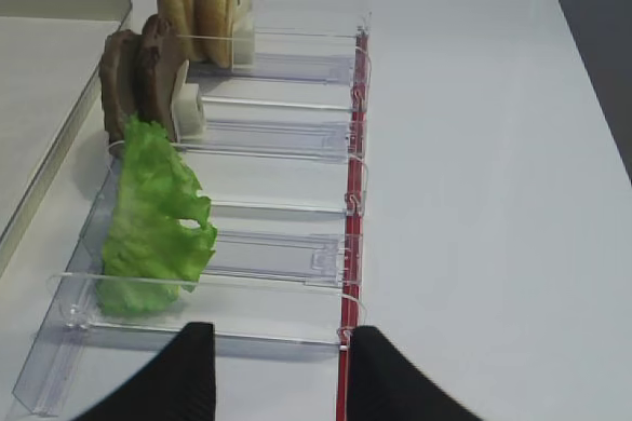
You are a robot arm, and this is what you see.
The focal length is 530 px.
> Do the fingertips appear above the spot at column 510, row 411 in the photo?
yes
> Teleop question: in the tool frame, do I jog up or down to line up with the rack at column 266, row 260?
down
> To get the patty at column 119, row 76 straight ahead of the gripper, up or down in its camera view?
up
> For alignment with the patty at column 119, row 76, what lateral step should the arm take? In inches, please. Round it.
4 inches to the left
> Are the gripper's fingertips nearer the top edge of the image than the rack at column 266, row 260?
no
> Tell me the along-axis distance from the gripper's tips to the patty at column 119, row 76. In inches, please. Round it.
10 inches
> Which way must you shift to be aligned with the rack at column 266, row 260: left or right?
left
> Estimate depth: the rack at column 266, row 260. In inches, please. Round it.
14 inches
